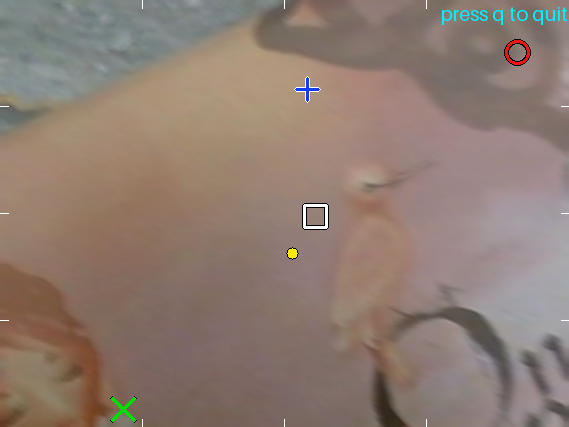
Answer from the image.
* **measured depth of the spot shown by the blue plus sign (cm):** 10.7
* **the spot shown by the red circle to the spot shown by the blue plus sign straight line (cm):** 3.8
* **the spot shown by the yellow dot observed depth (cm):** 10.7
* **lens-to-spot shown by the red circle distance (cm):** 11.3
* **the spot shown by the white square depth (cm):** 10.8
